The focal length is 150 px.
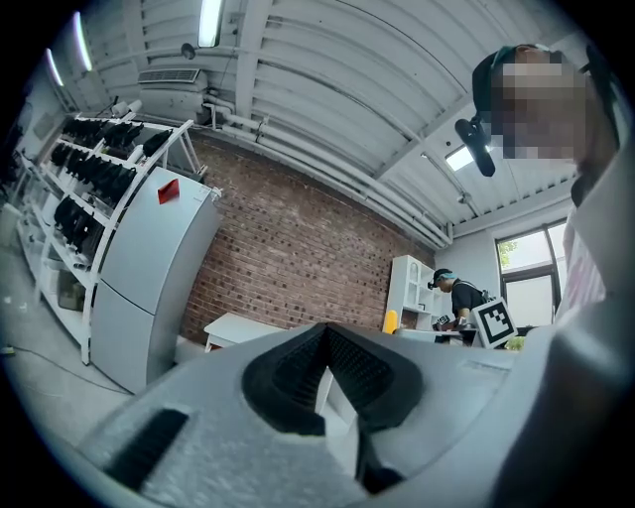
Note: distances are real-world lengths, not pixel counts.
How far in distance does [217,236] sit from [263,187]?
77.0 centimetres

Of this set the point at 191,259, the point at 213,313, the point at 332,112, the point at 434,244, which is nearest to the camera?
the point at 191,259

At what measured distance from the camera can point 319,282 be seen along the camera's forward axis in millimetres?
1626

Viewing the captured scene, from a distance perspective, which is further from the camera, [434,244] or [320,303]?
[434,244]

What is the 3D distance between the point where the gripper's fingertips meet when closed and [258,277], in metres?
1.446

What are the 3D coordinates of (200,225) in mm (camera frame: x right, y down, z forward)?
(-856, -175, 903)

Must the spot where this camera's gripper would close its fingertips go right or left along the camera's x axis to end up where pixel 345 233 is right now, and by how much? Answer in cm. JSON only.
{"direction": "right", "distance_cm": 31.6}

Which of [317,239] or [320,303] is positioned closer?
[320,303]

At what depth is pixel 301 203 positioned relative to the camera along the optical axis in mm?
1766

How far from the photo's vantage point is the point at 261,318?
4.318 ft

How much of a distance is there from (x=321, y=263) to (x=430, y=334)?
1514 millimetres

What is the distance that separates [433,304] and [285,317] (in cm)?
205.2

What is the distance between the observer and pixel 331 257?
5.742ft

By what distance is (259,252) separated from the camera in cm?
145.9

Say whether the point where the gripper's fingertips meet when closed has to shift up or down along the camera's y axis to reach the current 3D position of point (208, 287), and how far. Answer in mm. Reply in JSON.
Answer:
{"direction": "down", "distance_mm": 296}

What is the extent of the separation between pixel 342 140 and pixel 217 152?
5.308 feet

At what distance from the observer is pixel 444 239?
214.4 cm

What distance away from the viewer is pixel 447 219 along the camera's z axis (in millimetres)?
2244

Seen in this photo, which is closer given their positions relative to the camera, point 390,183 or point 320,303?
point 320,303

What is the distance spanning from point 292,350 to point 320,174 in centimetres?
196.3

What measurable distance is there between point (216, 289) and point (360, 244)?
5.687ft

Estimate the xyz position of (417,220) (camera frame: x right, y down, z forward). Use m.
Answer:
(1.510, -0.459, 2.093)

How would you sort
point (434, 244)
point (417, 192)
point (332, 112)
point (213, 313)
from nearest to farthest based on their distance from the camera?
1. point (213, 313)
2. point (332, 112)
3. point (417, 192)
4. point (434, 244)

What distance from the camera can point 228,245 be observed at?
135.8 centimetres

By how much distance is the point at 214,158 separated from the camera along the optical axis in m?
1.475

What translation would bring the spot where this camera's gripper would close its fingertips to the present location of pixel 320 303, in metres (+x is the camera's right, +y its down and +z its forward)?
(-0.003, 0.522, 1.462)

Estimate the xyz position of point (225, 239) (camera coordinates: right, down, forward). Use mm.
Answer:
(-949, -105, 1358)
